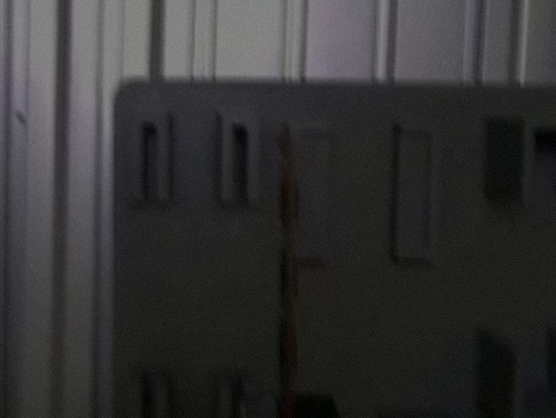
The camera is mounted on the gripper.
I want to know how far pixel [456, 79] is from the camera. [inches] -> 13.5 inches.
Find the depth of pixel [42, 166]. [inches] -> 12.8 inches.
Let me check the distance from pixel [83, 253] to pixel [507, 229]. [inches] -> 7.2 inches.
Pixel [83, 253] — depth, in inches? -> 13.0 inches.
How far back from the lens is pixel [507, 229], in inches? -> 13.7 inches.
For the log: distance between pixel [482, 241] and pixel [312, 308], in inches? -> 3.1 inches.
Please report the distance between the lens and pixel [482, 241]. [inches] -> 13.6 inches.
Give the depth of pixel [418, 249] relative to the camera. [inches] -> 13.1 inches.
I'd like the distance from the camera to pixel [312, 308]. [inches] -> 13.3 inches.
